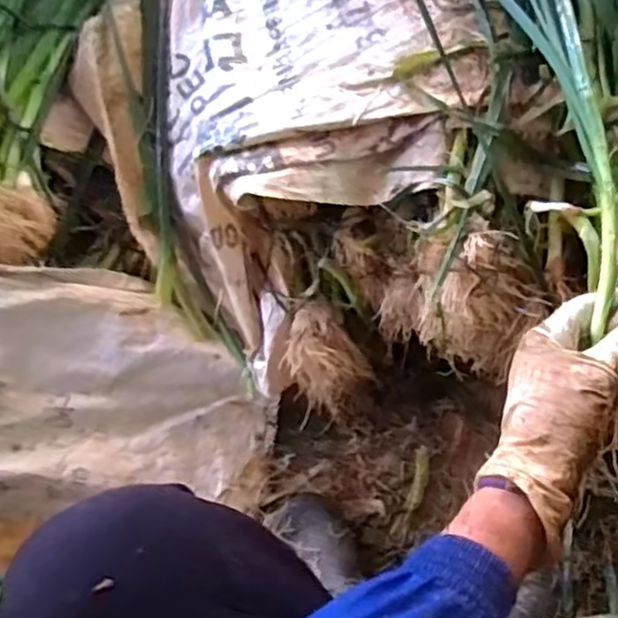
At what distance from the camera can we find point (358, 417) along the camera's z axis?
0.74 meters

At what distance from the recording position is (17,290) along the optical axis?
2.415 feet

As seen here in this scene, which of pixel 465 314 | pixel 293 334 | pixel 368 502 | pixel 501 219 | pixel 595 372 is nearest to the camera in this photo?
pixel 595 372

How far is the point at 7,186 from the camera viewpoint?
0.76m

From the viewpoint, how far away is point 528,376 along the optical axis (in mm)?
376

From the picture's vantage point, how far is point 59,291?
0.74m

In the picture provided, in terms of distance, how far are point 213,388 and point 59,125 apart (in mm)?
324

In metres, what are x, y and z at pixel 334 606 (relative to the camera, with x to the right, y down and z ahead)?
(0.014, 0.132, 0.309)

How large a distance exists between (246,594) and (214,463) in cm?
41.9

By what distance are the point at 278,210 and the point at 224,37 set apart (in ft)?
0.65

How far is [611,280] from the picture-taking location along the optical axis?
1.268 ft

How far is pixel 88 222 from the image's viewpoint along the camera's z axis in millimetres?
803

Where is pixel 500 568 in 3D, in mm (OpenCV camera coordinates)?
(96, 128, 327)

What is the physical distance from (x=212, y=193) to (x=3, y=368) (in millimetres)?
338

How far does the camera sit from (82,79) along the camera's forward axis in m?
0.76

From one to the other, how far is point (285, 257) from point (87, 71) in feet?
1.05

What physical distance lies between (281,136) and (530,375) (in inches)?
11.79

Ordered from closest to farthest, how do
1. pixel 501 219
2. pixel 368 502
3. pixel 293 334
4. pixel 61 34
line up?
1. pixel 501 219
2. pixel 293 334
3. pixel 368 502
4. pixel 61 34

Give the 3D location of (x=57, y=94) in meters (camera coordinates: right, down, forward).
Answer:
(-0.256, -0.228, 0.782)

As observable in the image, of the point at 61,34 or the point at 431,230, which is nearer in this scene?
the point at 431,230

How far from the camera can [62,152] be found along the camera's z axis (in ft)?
2.58

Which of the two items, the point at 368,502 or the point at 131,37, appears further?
the point at 131,37
